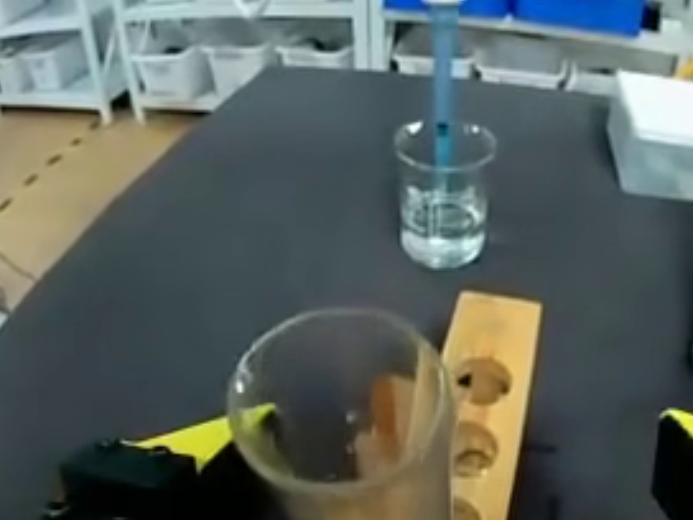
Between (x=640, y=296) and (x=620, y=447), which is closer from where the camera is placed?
(x=620, y=447)

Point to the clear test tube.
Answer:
[342, 485]

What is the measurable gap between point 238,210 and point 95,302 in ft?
0.460

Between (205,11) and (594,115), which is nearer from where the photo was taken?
(594,115)

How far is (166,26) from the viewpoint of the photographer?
7.751 feet

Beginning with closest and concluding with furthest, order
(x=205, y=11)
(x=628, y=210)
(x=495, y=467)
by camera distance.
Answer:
(x=495, y=467)
(x=628, y=210)
(x=205, y=11)

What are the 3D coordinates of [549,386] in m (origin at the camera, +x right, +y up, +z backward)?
(0.111, -0.072, -0.280)

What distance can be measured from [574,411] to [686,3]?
2.137 metres

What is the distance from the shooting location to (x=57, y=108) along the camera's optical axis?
2730 millimetres

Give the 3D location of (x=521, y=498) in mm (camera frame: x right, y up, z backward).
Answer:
(79, -117, -233)

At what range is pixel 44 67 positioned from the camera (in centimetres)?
251.0

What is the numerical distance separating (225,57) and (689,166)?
1991 millimetres

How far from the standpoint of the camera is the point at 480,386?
8.09 inches

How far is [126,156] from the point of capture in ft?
7.084

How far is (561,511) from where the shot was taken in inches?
8.79

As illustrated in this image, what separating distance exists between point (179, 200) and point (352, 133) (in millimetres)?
181

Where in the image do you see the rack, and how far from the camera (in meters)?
(490, 370), 0.200 meters

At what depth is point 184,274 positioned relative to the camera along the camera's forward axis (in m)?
0.383

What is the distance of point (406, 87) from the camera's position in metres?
0.596
